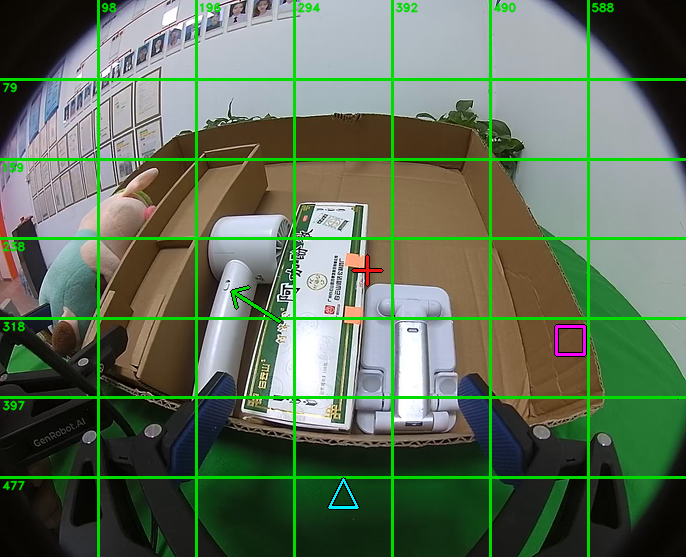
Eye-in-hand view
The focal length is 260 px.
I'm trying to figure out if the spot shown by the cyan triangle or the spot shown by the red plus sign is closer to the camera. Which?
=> the spot shown by the cyan triangle
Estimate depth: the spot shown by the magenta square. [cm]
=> 11.8 centimeters
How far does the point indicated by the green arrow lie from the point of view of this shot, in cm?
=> 16.5 centimeters
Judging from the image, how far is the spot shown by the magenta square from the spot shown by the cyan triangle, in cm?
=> 16.3 centimeters
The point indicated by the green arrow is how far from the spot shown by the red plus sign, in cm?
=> 11.0 centimeters
